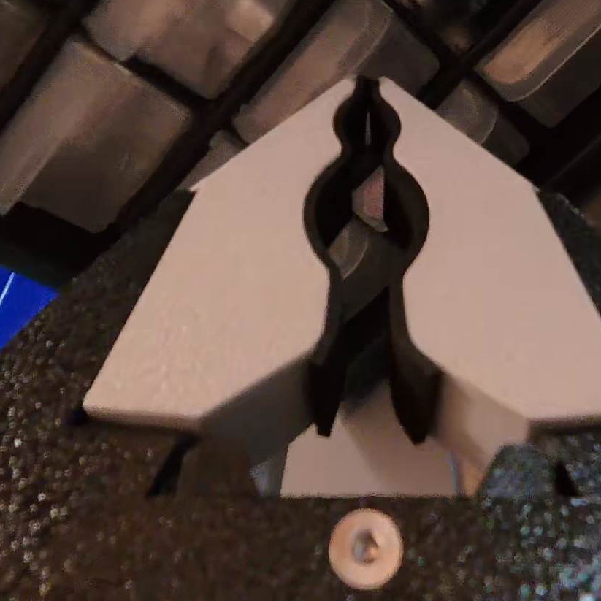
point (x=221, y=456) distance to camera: 7 centimetres
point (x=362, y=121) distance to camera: 12 centimetres
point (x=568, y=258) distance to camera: 8 centimetres
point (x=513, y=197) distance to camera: 9 centimetres
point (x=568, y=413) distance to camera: 7 centimetres
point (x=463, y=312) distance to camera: 8 centimetres
